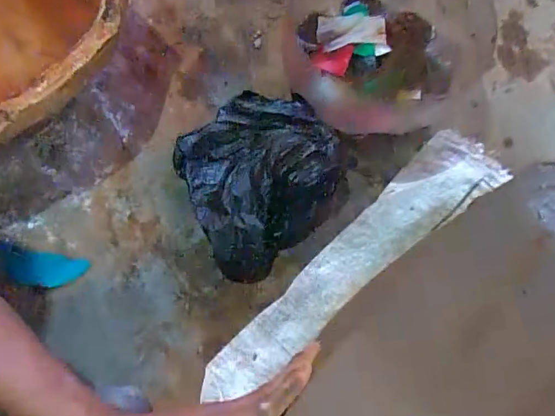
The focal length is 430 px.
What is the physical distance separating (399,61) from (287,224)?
0.27m

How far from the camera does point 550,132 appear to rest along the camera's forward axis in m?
0.66

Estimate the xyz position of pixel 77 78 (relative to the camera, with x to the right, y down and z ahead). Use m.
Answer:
(-0.275, -0.177, 0.552)

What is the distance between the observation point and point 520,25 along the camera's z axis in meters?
0.66

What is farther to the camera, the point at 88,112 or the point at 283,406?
the point at 88,112

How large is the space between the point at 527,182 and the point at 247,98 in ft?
1.07

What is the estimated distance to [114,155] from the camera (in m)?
0.57

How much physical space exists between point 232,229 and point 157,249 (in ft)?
0.33

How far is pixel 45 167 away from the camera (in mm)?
544

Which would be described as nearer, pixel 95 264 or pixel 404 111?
pixel 95 264

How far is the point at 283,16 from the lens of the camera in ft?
1.93

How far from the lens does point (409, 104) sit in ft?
1.94

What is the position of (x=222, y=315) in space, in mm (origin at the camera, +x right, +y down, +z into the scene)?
(-68, 128, 531)

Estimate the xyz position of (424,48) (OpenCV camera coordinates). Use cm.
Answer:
(19.7, -21.7, 58.8)

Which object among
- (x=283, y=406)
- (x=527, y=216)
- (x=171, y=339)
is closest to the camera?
(x=283, y=406)

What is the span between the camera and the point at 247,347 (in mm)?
521

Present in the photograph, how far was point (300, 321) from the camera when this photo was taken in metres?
0.53

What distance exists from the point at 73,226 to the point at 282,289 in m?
0.28

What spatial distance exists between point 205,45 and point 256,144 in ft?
0.66

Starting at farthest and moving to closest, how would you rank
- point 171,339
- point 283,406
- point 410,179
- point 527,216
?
point 410,179 > point 171,339 > point 527,216 > point 283,406

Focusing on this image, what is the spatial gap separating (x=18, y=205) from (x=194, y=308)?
26.5 centimetres

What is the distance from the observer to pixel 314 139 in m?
0.53
